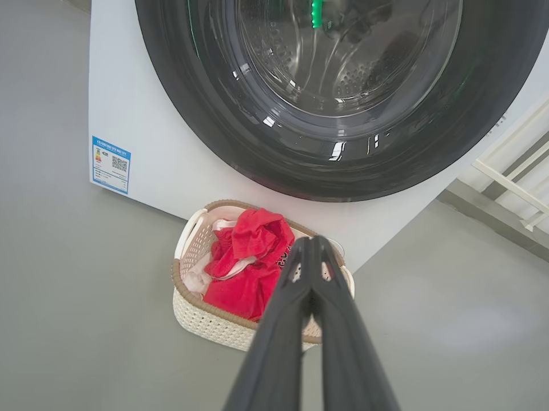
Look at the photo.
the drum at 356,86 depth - 42.3 centimeters.
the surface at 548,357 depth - 84.1 centimeters.
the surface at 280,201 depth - 55.7 centimeters.
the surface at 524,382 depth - 71.2 centimeters.
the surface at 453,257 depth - 105.6 centimeters.
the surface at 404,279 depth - 83.3 centimeters.
